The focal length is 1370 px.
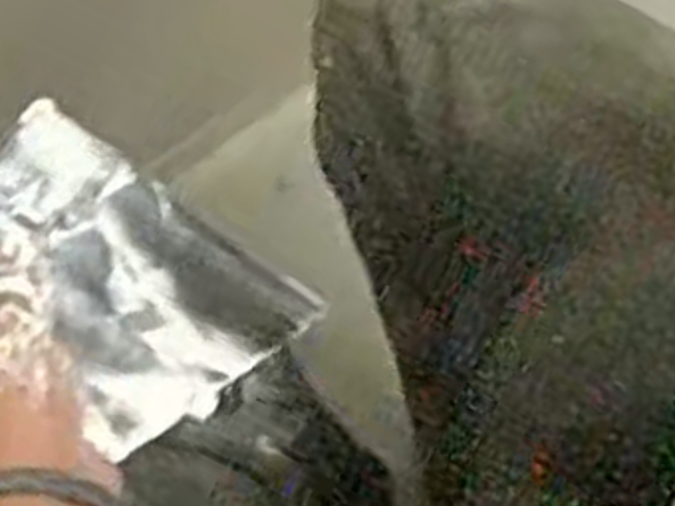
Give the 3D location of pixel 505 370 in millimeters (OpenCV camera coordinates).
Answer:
(64, 45, 531)

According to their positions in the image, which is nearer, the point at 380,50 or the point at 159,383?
the point at 159,383

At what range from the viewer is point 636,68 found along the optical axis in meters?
0.565

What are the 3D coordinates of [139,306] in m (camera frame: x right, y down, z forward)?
(-0.071, 0.019, 0.490)

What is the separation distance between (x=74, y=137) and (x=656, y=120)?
230 mm

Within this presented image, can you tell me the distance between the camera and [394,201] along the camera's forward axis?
1.886 feet

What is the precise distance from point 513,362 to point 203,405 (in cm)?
13.2

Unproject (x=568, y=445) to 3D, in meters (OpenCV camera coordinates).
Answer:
(0.086, 0.072, 0.520)

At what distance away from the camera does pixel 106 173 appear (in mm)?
524

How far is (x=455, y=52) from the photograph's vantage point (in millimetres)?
574

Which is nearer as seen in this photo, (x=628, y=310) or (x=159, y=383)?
(x=159, y=383)

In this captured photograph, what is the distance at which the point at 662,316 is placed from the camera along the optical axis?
52.8 cm

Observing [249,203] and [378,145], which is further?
[249,203]

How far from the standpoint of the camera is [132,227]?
20.02 inches

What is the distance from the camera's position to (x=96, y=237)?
19.84 inches

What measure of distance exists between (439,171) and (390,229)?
0.032 metres

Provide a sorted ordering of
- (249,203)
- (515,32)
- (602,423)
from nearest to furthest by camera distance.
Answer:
1. (602,423)
2. (515,32)
3. (249,203)

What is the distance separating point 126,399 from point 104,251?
6.3 cm

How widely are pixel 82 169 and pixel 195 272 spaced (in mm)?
64

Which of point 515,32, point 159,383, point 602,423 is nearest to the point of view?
point 159,383

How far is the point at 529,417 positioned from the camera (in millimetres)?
525

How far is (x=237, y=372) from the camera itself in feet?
1.571
